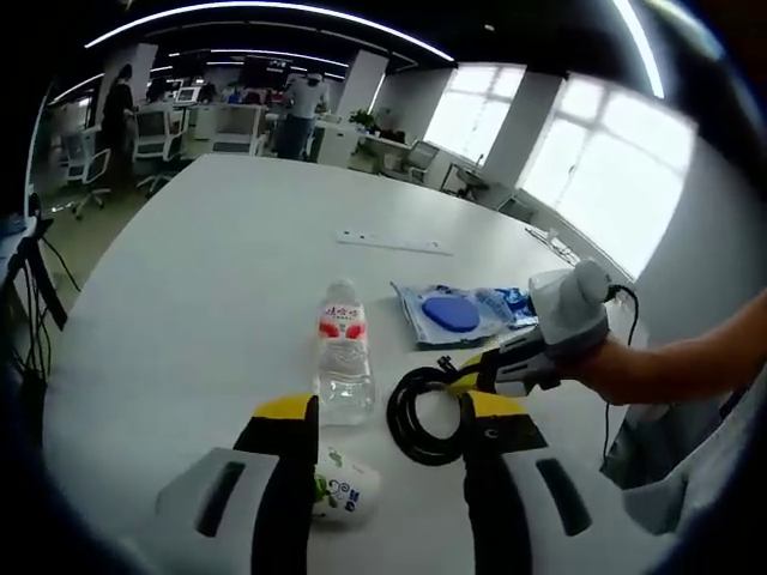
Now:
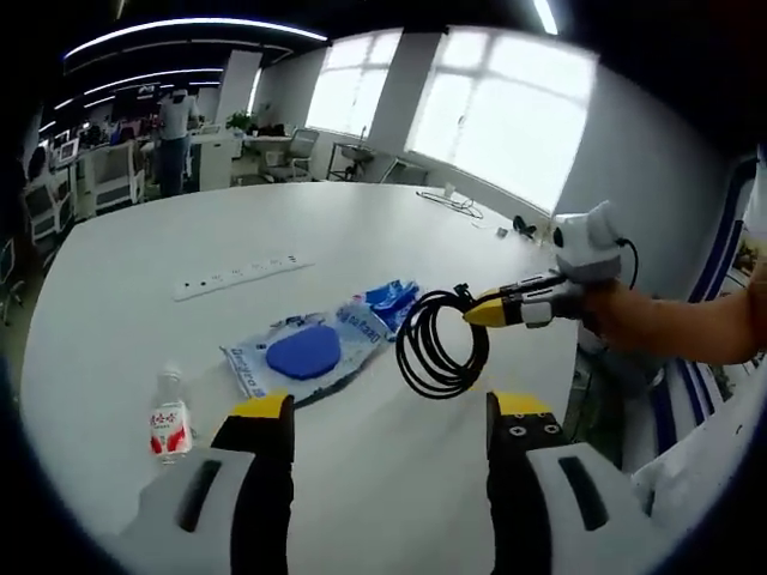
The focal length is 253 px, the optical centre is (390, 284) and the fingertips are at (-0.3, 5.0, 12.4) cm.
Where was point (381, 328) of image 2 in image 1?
[510, 314]
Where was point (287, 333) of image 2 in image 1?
[438, 295]
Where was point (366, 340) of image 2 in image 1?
[497, 319]
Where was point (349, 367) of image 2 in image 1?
[484, 332]
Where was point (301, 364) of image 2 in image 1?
[451, 319]
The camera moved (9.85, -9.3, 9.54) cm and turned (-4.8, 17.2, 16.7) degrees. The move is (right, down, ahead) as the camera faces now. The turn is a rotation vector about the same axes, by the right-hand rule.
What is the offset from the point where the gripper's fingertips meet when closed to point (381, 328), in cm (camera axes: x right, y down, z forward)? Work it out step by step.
Match in image 1: (510, 314)
Lens distortion: small
With the camera's turn undone = (510, 314) rotated by (4.8, -17.2, -16.7) degrees = (427, 269)
Shift in y = 269 − 328 = -59 px
Pixels from centre = 269 − 284 = -15 px
Depth = (focal length × move down − pixels from centre × move ahead) / shift = (253 × (-9.3) − (-15) × 9.54) / (-59) = (-2352.9 − (-143.1)) / (-59) = -2209.8 / (-59) = 37.5 cm
Right of the camera = (x − centre x) × depth / focal length = (381 − 390) × 37.5 / 253 = -1.3 cm
Down from the camera = (y − centre y) × depth / focal length = (328 − 284) × 37.5 / 253 = 6.5 cm
Offset = (right, down, depth) − fingertips = (-1.3, 6.5, 37.5) − (-0.3, 5.0, 12.4) = (-1.0, 1.5, 25.1) cm
Between the fingers? no
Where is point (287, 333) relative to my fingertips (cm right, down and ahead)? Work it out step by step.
Match in image 1: (438, 295)
Lens distortion: too large to triangulate
Estimated depth ≈ 33.3 cm
Right of the camera ≈ -14.8 cm
Down from the camera ≈ 6.9 cm
Offset = (right, down, depth) − fingertips = (-14.8, 6.9, 33.3) − (-0.3, 5.0, 12.4) = (-14.5, 1.9, 20.9) cm
Between the fingers? no
